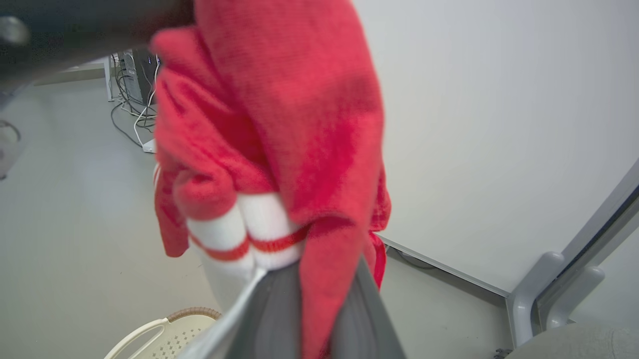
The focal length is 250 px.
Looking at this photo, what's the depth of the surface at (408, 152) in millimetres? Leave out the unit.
590
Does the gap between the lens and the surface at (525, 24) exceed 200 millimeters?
yes
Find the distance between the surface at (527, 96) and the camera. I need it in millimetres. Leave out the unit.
437
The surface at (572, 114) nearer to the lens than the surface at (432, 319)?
yes
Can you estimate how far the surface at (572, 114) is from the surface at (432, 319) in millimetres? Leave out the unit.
537
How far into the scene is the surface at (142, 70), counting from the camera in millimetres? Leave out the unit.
1309
